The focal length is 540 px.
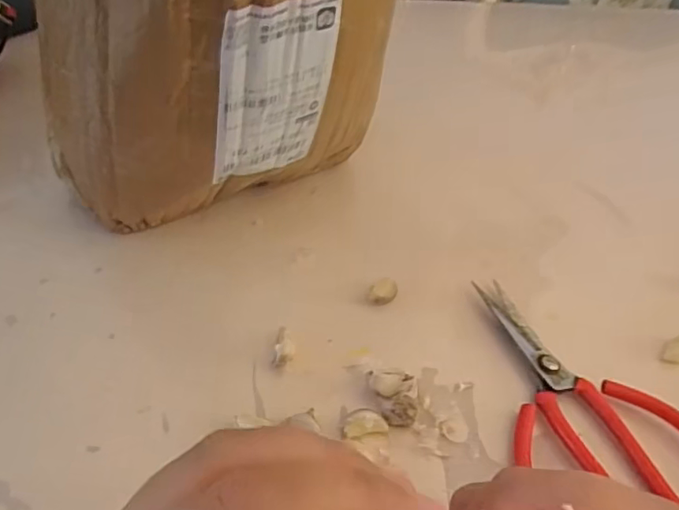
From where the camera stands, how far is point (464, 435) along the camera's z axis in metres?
0.310

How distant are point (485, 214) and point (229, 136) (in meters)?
1.052

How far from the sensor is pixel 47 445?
0.281m

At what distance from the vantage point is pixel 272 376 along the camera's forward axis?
0.322m

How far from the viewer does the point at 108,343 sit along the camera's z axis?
12.91 inches

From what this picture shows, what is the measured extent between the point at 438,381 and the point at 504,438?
0.048m

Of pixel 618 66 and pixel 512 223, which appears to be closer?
pixel 618 66

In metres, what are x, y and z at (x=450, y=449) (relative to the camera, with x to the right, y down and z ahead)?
(0.061, 0.107, 0.302)

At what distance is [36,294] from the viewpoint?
348 millimetres

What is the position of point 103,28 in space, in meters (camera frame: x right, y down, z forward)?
(-0.121, -0.115, 0.270)

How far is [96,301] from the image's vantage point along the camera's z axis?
346 mm

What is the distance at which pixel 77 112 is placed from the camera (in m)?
0.311

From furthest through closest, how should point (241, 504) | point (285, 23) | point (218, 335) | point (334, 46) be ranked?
point (218, 335)
point (334, 46)
point (285, 23)
point (241, 504)

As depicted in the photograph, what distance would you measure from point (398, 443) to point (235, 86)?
0.703ft

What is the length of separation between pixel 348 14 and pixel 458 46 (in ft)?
2.299

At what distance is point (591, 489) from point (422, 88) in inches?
35.85

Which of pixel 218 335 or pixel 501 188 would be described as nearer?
pixel 218 335

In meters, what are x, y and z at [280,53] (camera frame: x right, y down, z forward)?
(-0.032, -0.107, 0.286)

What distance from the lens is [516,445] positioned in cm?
30.1

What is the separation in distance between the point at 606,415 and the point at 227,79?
0.283 meters

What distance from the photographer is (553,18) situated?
3.258 ft

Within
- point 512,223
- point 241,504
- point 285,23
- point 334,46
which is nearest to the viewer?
point 241,504

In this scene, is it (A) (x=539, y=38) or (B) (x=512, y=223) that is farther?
(B) (x=512, y=223)
